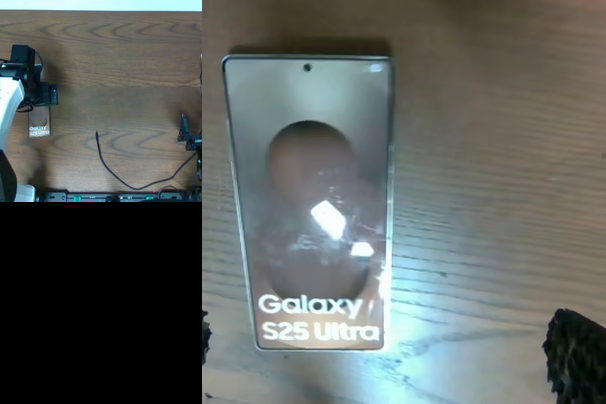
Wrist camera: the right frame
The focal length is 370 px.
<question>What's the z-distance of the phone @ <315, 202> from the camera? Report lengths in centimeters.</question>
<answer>18.0 centimeters or so.</answer>
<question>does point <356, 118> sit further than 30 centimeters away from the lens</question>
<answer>No.</answer>
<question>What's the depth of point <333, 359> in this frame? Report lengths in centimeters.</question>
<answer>It's roughly 22.5 centimeters from the lens.</answer>
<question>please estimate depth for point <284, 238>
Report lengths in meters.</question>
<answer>Roughly 0.185 meters from the viewpoint.</answer>
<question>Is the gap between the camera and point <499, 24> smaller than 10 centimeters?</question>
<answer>No.</answer>
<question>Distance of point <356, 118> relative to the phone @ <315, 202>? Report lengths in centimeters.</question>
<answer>About 4.6 centimeters.</answer>
